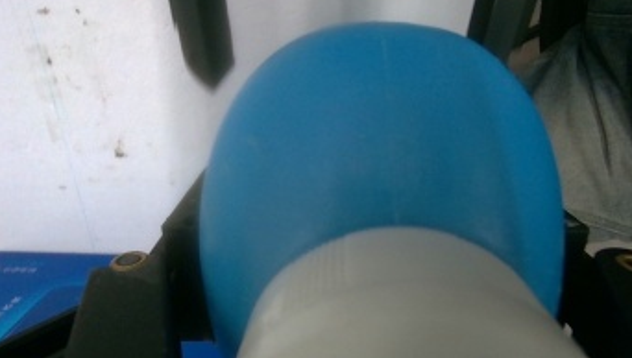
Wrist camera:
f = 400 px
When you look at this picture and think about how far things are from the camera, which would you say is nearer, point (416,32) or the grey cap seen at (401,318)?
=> the grey cap seen at (401,318)
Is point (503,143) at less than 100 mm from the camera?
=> yes
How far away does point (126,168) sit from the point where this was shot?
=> 29.6 cm
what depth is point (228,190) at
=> 8.4 cm
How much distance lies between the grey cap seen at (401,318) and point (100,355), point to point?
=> 4.6 cm
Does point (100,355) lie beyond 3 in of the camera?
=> no
